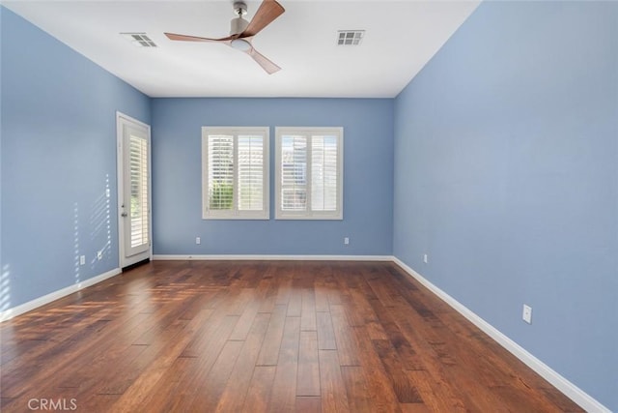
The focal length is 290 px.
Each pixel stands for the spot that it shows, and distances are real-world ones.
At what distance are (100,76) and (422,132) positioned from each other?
464 centimetres

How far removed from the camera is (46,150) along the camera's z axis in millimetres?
3227

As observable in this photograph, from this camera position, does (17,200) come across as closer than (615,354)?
No

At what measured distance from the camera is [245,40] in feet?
9.37

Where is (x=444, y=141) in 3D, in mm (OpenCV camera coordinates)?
(1613, -769, 3406)

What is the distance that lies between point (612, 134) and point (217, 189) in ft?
16.7

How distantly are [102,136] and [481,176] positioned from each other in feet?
15.9

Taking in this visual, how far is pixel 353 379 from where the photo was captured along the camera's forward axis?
1.91 meters

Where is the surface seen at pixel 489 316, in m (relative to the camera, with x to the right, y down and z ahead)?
(1.60, 0.98, 2.54)

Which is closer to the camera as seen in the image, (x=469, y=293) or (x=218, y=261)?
(x=469, y=293)

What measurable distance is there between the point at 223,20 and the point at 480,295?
3.70 metres

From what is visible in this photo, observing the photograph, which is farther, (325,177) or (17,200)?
(325,177)

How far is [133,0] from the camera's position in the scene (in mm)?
2668

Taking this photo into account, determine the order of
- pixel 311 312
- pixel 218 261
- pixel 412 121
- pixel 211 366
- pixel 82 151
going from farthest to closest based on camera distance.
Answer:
pixel 218 261, pixel 412 121, pixel 82 151, pixel 311 312, pixel 211 366

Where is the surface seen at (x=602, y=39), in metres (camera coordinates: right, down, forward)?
(1.61, -0.92, 1.58)

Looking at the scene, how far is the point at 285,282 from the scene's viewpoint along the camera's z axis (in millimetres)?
4051

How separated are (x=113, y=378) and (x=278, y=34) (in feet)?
11.3

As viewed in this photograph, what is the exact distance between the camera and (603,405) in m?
1.55

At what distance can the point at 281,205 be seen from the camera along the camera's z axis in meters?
5.40

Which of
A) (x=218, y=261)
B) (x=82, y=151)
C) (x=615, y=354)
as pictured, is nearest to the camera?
(x=615, y=354)

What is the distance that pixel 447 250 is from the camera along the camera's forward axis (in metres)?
3.31

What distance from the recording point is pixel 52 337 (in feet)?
8.20

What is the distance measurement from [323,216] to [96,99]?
12.8ft
